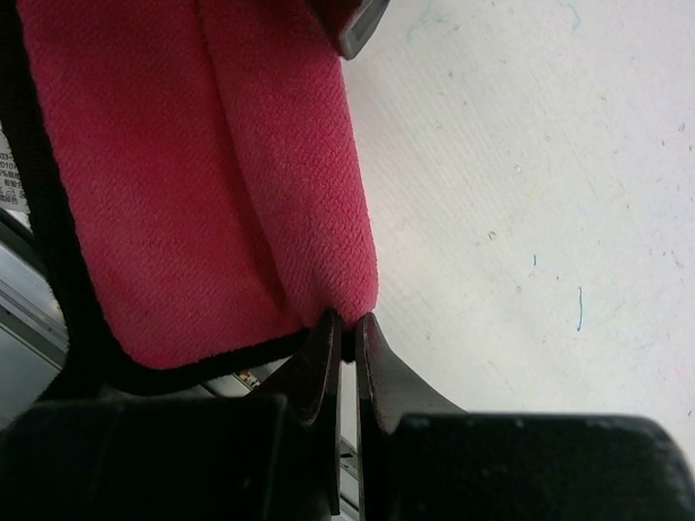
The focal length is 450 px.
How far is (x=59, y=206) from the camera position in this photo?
0.131 meters

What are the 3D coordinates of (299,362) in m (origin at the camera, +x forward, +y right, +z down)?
(0.099, -0.011, 0.023)

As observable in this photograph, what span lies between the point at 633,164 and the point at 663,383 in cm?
14.0

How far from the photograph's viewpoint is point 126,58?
0.133 meters

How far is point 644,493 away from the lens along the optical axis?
29mm

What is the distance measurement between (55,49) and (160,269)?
0.068 metres

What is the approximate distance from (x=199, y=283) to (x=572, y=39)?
0.219 metres

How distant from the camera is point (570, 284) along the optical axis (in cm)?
23.7

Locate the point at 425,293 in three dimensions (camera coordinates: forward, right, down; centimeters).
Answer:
(19.9, 3.5, 1.5)

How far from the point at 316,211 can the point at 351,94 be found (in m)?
0.069

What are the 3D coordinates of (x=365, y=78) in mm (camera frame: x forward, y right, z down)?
(181, 7, -73)

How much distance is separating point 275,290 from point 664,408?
0.274 meters

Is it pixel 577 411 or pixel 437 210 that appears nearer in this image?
pixel 437 210

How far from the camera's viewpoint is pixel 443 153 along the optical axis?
19.9 cm

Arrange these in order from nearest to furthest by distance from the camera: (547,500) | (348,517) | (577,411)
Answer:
(547,500), (348,517), (577,411)

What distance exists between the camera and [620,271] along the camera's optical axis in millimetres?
253

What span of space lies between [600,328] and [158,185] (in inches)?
9.34

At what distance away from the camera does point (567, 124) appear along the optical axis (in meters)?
0.229

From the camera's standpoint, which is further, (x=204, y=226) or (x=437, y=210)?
(x=437, y=210)

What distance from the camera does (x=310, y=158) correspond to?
0.446ft

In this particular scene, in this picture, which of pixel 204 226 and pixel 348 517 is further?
pixel 348 517

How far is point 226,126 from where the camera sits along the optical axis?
0.469ft

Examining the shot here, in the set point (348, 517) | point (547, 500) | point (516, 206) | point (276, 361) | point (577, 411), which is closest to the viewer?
point (547, 500)
